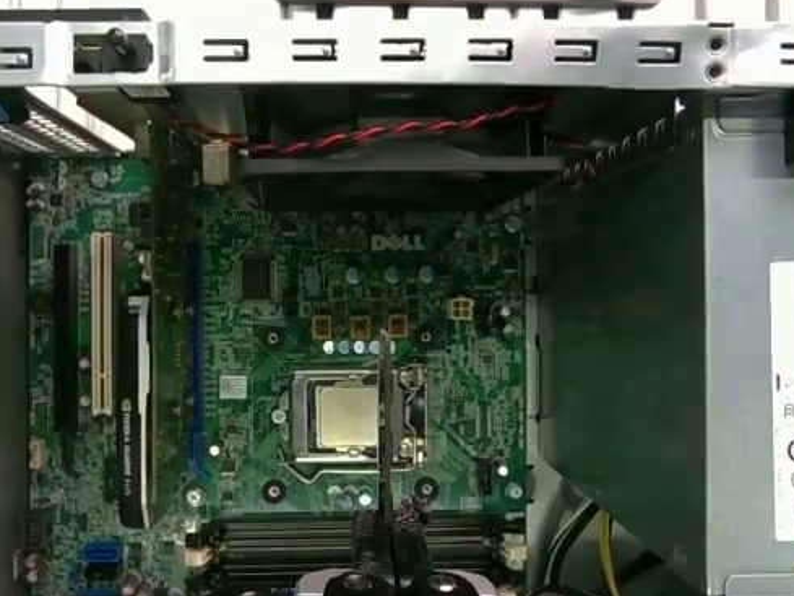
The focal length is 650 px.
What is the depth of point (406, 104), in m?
0.17
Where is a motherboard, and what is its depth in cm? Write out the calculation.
Pixel: (210, 325)
Edge pixels: (31, 396), (523, 390)
Apparent span = √((523 - 31)² + (396 - 390)²) = 492 px
Physical span ≈ 24.1 cm
Depth = focal length · physical span / apparent span = 650 · 24.1 / 492 = 31.8 cm
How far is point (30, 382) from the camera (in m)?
0.31
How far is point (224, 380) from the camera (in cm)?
31.4
